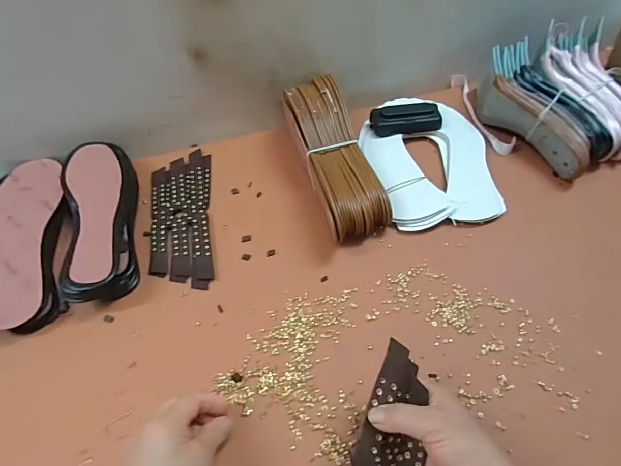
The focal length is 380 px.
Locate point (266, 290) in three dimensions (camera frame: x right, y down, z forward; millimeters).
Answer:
(-49, 67, 448)

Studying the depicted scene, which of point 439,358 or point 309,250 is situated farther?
point 309,250

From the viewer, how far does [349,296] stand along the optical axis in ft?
1.43

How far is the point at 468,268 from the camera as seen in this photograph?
0.44m

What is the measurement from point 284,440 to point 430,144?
0.44 m

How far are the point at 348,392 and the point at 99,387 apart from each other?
24.5 centimetres

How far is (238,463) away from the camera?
344mm

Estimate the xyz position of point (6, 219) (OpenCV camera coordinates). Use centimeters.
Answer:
(-36.0, -1.6, 49.1)

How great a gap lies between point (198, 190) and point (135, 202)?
8.0cm

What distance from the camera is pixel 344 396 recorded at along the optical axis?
1.219 ft

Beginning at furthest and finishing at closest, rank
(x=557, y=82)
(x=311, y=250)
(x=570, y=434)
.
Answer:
(x=557, y=82), (x=311, y=250), (x=570, y=434)

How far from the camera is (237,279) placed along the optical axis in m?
0.46

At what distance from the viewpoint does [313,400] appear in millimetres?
372

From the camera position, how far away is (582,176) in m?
0.51

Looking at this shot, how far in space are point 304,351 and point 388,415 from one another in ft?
0.42

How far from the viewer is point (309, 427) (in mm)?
358

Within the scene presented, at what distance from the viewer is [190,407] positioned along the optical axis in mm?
325

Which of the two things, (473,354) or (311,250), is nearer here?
(473,354)

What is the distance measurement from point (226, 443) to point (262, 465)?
0.04 m

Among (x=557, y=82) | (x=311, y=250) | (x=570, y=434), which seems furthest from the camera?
(x=557, y=82)

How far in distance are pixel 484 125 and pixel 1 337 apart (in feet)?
2.24

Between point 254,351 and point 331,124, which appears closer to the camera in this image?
point 254,351

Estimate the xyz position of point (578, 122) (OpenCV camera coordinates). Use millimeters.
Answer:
(375, -154, 495)
